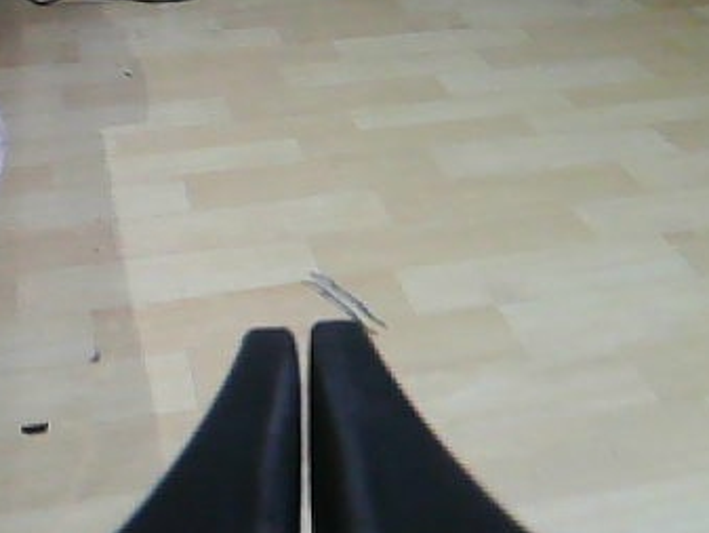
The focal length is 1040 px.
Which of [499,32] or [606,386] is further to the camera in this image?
[499,32]

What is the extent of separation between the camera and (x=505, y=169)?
6.670 ft

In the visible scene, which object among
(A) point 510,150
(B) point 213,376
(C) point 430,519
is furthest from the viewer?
(A) point 510,150

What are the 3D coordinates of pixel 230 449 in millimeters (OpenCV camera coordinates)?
(-11, 15, 91)

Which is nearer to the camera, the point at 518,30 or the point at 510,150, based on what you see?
the point at 510,150

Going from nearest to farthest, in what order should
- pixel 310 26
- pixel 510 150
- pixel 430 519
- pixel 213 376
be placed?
pixel 430 519, pixel 213 376, pixel 510 150, pixel 310 26

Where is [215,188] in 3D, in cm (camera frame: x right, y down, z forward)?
(-25.9, -14.4, 192.8)

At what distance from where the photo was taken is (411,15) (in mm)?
2661

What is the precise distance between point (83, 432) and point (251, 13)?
1512 millimetres

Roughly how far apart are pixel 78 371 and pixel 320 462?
1465 millimetres

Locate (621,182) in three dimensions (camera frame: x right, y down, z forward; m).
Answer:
(0.507, -0.162, 2.014)

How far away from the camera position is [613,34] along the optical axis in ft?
8.571

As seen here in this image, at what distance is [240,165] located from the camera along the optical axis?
2.006m

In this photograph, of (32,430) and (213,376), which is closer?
(32,430)

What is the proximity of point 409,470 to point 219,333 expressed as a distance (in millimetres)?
1521

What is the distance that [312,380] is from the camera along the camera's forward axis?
105 millimetres

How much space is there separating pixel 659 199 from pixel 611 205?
9.6 cm

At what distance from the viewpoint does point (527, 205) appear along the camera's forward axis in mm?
1933

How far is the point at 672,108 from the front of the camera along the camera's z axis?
228.2cm

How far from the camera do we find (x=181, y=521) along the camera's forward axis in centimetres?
8.0

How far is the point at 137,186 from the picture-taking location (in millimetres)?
1923

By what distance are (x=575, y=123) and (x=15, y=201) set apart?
1149 millimetres

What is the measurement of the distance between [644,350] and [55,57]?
149.0 centimetres
